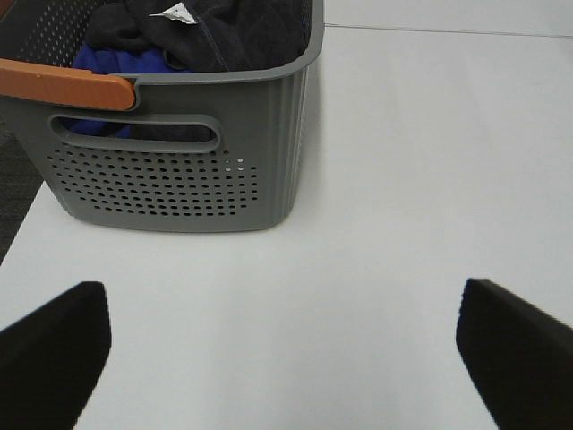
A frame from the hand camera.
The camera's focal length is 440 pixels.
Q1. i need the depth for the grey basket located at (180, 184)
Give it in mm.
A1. 363 millimetres

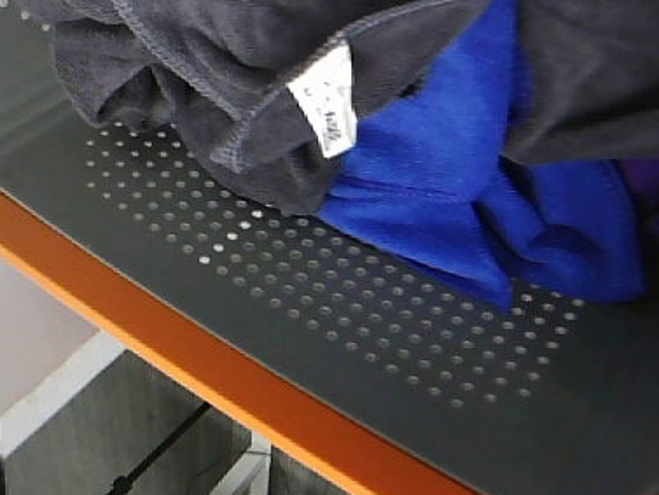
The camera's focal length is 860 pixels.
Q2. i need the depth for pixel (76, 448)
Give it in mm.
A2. 2666 millimetres

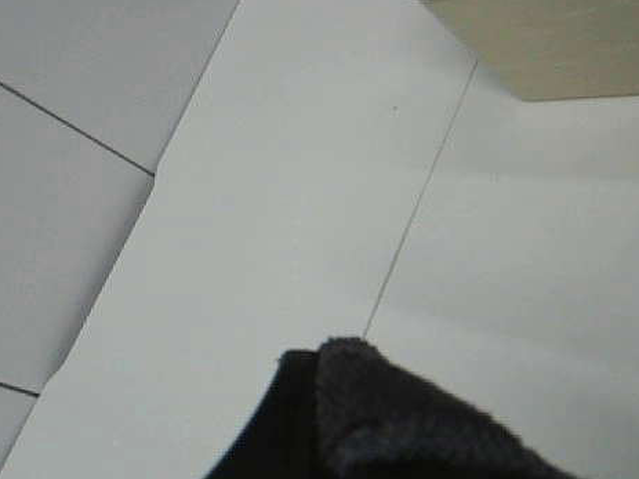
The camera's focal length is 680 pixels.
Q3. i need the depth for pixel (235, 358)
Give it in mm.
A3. 862 millimetres

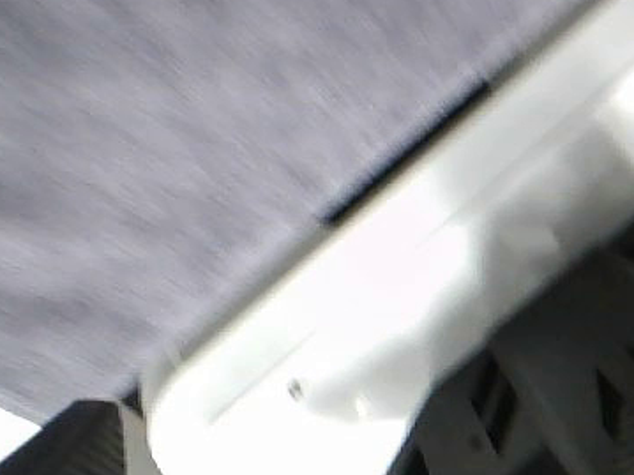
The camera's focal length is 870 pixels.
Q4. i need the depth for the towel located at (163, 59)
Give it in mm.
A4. 191 millimetres

